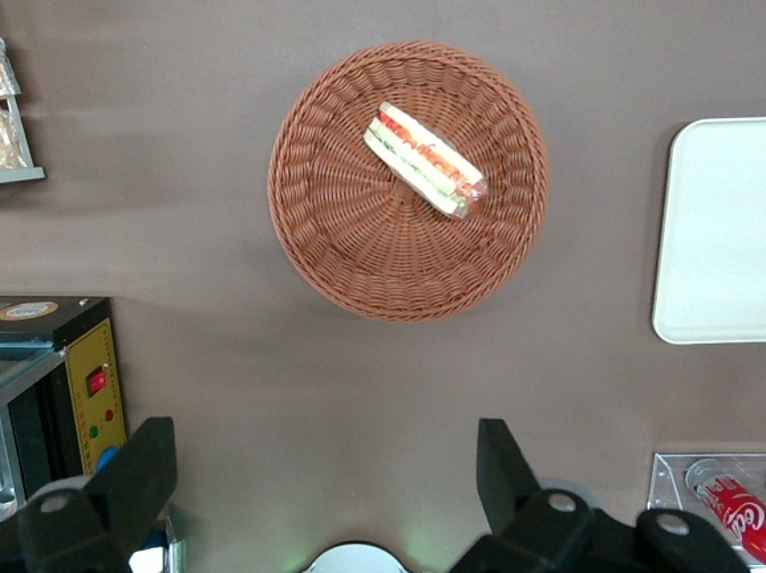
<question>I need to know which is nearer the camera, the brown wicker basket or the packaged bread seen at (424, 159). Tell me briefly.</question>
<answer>Closer: the packaged bread</answer>
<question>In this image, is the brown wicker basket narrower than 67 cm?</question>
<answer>Yes</answer>
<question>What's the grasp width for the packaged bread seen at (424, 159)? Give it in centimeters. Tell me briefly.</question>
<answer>Just about 5.2 cm.</answer>
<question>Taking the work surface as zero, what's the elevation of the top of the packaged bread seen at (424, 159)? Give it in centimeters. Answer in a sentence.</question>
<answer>Its top is 13.3 cm up.</answer>
